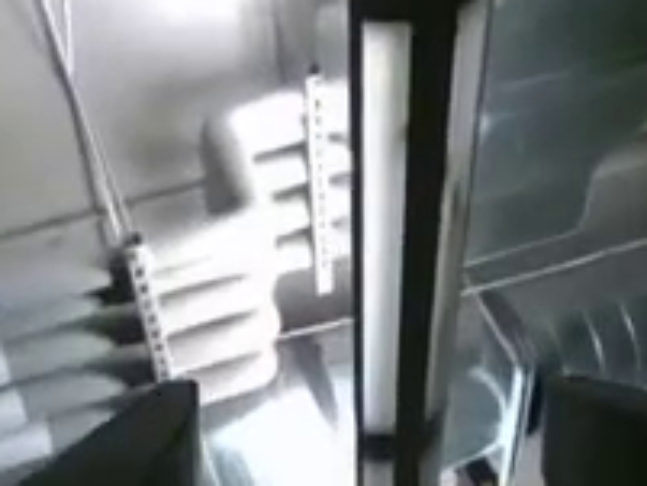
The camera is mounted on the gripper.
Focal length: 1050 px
Q: What's the camera depth reading for the spot at (x=632, y=397)? Answer in m. No need to be exact. Digits only.
A: 0.1
Q: am i right that the spot at (x=133, y=275) is further from camera than the spot at (x=210, y=394)
A: No.
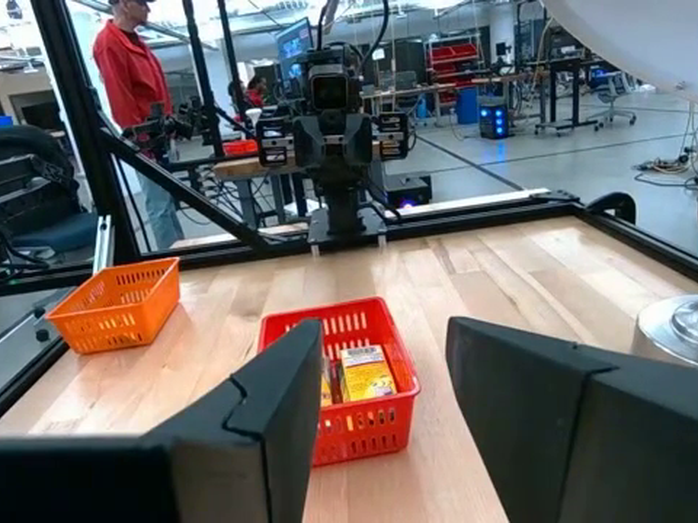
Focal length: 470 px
Q: What's the camera depth reading for the spot at (x=183, y=159)? Answer in m. No need to be exact. Digits only.
A: 2.2
Q: am i right that the spot at (x=515, y=429) is further from camera than the spot at (x=150, y=147)
A: No.
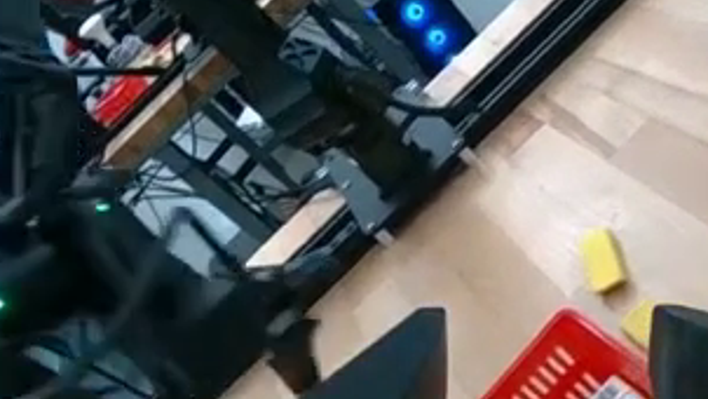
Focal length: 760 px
Q: What's the camera depth reading for the spot at (x=101, y=116)? Answer in m. No need to be exact. Digits only.
A: 2.0
Q: am i right that the spot at (x=430, y=374) is further from camera than the spot at (x=477, y=275)
A: No.
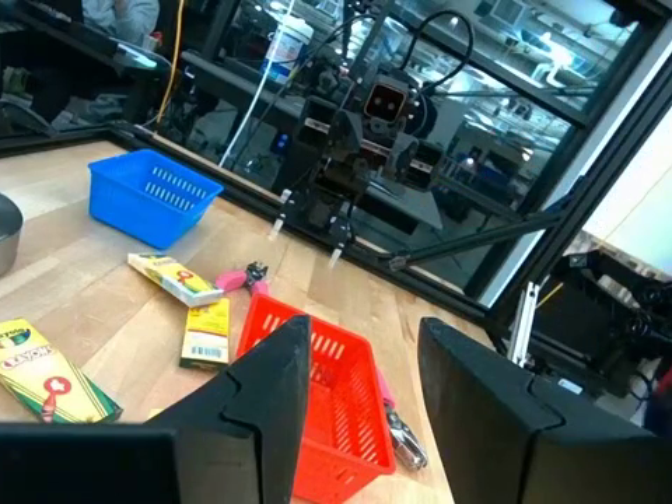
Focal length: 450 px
Q: What's the camera depth reading for the spot at (x=304, y=234)? Answer in m. No need to be exact. Digits only.
A: 0.8
Q: am i right that the spot at (x=403, y=129) is further from camera than the spot at (x=192, y=346)
A: Yes.
